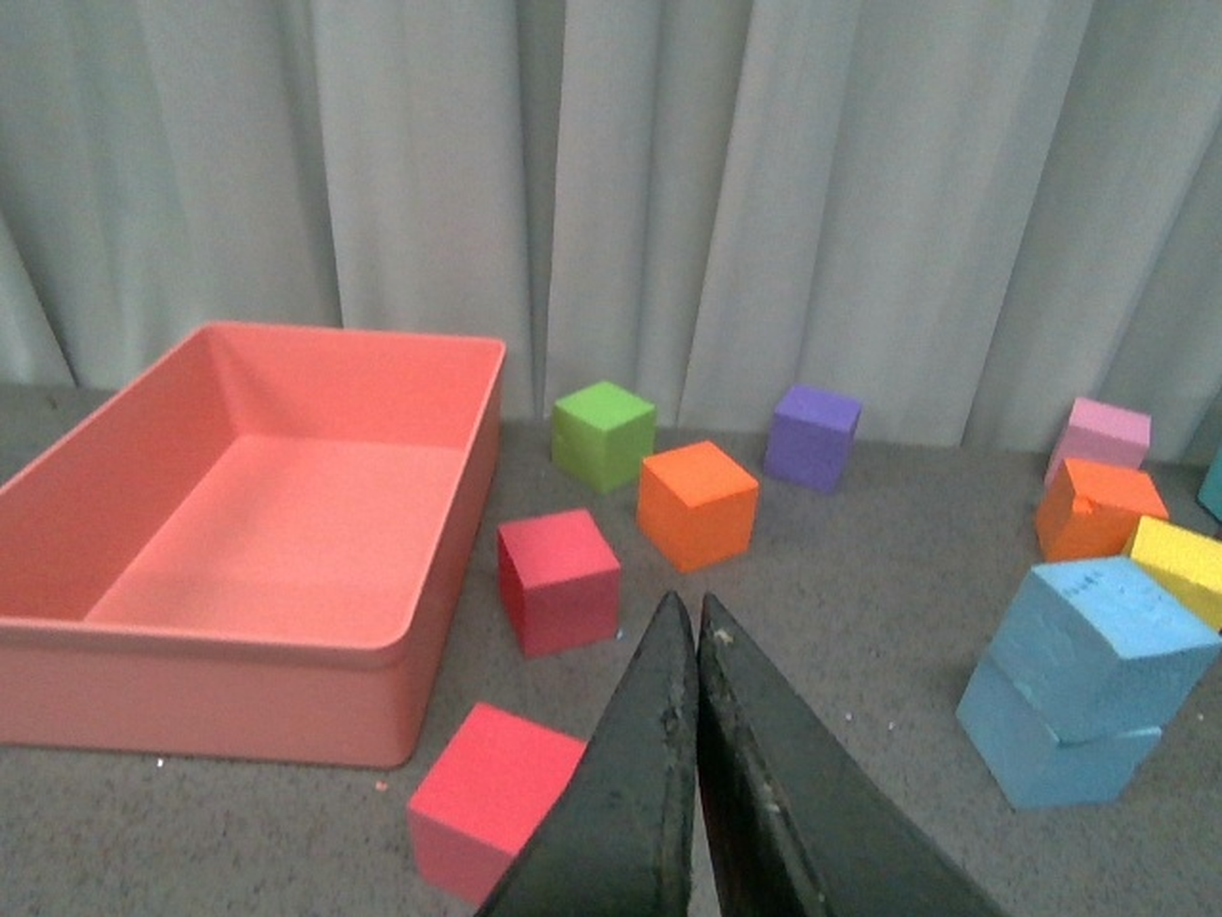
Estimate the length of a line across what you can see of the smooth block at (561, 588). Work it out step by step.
Actual size ≈ 8.1 cm
Edge pixels: (547, 516), (573, 645)
Apparent size = sqrt((573 - 547)^2 + (645 - 516)^2) = 132 px
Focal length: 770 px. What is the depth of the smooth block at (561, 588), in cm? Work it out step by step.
Depth = focal length * actual size / apparent size = 770 * 8.1 / 132 = 47.2 cm
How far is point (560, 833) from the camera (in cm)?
6.1
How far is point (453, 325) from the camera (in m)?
0.671
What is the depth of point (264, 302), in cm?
66.2
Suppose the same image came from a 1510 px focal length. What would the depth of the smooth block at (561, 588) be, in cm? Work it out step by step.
Depth = focal length * actual size / apparent size = 1510 * 8.1 / 132 = 92.7 cm
